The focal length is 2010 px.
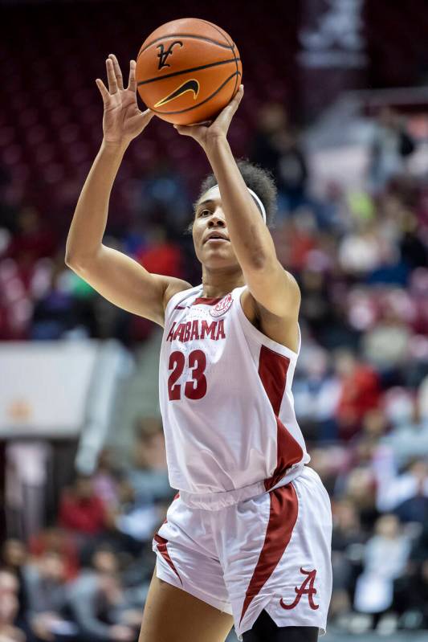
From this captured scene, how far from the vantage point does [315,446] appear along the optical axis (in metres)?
17.3

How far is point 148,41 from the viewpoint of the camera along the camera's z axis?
6599 millimetres

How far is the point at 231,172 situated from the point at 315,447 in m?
11.4

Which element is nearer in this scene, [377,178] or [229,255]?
[229,255]

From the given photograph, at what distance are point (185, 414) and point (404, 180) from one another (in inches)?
711

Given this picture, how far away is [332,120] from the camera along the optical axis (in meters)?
27.2

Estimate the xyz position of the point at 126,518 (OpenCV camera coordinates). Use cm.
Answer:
(-74, 167, 1705)

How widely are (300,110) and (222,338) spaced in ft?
71.0

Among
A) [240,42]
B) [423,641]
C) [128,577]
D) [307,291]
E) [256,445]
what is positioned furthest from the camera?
[240,42]

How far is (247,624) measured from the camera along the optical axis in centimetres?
604

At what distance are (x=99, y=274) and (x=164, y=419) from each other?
0.62 metres

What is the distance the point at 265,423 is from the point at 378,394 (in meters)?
12.1

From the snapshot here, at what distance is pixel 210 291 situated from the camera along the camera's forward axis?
22.4 ft

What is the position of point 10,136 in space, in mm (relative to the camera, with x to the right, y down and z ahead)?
(-3072, -2769, 30306)

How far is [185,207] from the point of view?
2363cm

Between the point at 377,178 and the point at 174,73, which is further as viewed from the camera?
the point at 377,178

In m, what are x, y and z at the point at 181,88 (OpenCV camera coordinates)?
(-0.10, -0.73, 6.30)

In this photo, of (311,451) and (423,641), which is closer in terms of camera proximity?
(423,641)

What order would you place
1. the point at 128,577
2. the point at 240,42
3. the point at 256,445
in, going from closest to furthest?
the point at 256,445, the point at 128,577, the point at 240,42

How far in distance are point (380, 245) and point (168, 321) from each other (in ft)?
49.4

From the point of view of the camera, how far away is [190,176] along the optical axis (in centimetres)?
2560

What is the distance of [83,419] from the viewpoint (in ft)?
67.2

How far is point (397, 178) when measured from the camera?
24197 millimetres
